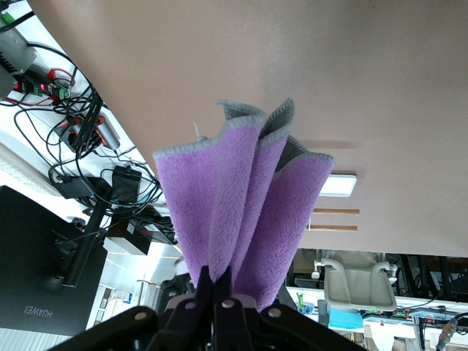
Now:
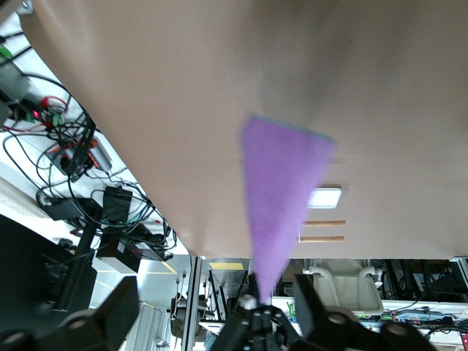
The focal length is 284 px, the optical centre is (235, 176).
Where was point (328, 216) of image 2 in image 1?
[342, 204]
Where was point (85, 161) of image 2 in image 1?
[93, 137]
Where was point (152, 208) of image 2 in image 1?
[161, 190]
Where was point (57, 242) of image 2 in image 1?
[70, 221]
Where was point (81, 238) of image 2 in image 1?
[91, 217]
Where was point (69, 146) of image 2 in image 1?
[77, 122]
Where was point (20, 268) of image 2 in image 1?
[31, 242]
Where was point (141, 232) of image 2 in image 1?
[150, 214]
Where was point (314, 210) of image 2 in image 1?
[326, 198]
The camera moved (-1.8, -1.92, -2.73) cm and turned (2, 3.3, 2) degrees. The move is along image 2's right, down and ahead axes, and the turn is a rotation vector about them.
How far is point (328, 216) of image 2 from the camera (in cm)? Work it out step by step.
Same point in image 1: (342, 204)
Lens distortion: small
Corrected for the turn = (342, 204) rotated by (-2, -3.3, -2) degrees = (325, 210)
Shift in y = 210 − 216 = -6 px, too small to triangulate
Estimated depth ≈ 94.2 cm
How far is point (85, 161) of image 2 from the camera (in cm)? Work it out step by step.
Same point in image 1: (93, 137)
Lens distortion: small
Corrected for the turn = (93, 137) rotated by (-2, -3.3, -2) degrees = (71, 151)
Shift in x = 71 − 85 = -14 px
Pixels from centre = 71 − 235 = -164 px
Depth = (focal length × move right − pixels from centre × move ahead) ÷ shift = (284 × (-1.8) − (-164) × (-2.73)) ÷ (-14) = (-511.2 − 447.72) ÷ (-14) = -958.92 ÷ (-14) = 68.5 cm
